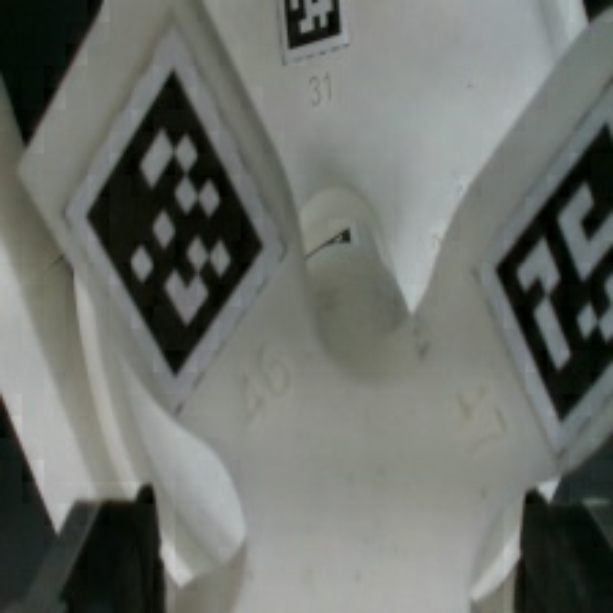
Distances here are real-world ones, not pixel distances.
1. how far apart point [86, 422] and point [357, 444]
0.138 metres
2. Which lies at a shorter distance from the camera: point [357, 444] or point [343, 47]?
point [357, 444]
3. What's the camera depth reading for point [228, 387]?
0.069 metres
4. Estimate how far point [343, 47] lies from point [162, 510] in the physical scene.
0.136 metres
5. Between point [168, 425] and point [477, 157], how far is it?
0.145 metres
